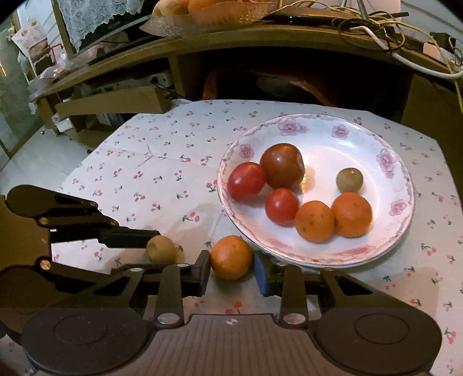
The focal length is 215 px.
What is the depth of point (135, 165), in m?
0.275
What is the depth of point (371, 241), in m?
0.137
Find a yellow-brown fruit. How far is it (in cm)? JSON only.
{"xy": [160, 248], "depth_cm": 16.1}
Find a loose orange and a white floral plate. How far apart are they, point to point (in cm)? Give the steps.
Loose orange: pixel (230, 257), depth ≈ 13.2 cm
White floral plate: pixel (405, 185), depth ≈ 14.6 cm
Difference in the image plane ≈ 16.3 cm
Depth difference = 14.6 − 13.2 = 1.4 cm
Distance = √(difference in the image plane² + depth difference²) = √(16.3² + 1.4²) = 16.4 cm
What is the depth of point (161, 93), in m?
0.344
